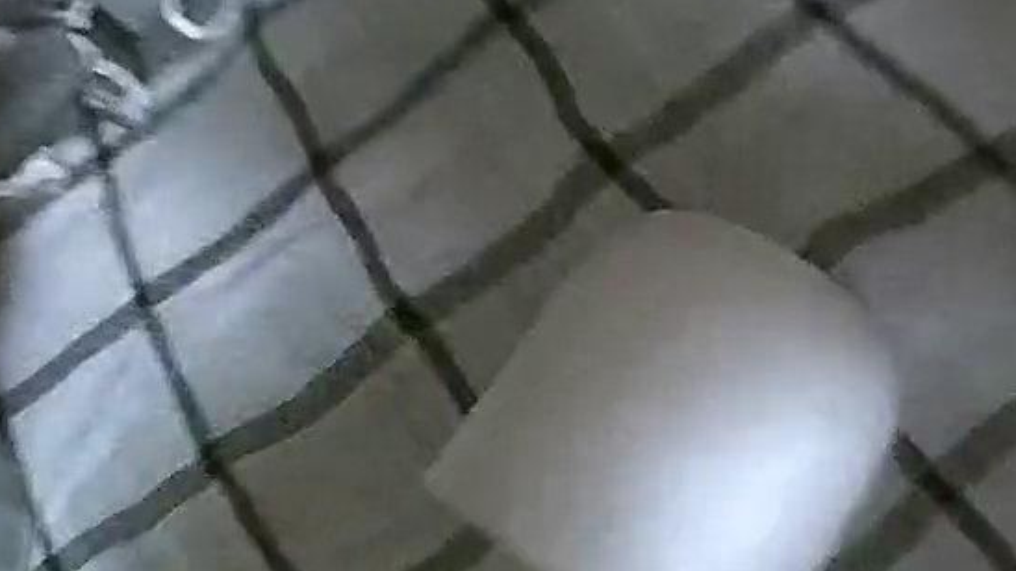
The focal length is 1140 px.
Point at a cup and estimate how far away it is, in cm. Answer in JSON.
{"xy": [679, 442], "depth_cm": 17.8}
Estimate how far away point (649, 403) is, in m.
0.180
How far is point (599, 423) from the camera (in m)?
0.180
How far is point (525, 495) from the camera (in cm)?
17.9
